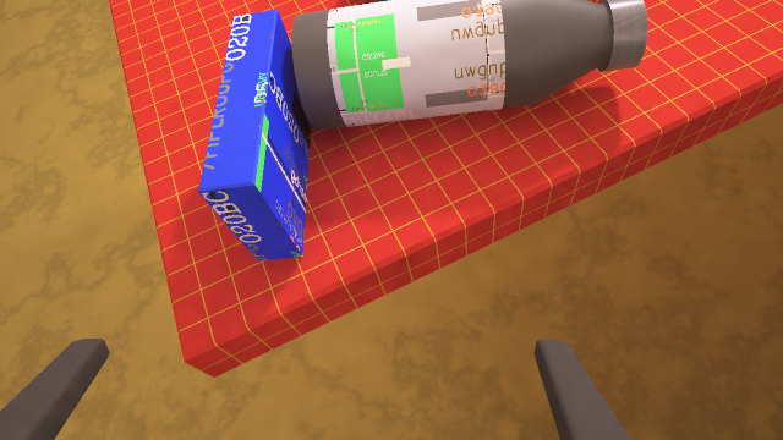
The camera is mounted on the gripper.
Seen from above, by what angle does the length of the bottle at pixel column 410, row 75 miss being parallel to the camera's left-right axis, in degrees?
1°
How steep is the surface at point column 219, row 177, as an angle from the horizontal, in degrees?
0°
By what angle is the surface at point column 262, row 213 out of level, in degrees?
90°
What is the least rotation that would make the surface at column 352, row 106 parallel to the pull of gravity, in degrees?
3°
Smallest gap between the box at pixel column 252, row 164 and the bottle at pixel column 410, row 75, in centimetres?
0.6 centimeters
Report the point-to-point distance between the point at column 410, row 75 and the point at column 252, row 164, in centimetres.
7.5 centimeters
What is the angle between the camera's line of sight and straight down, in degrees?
32°
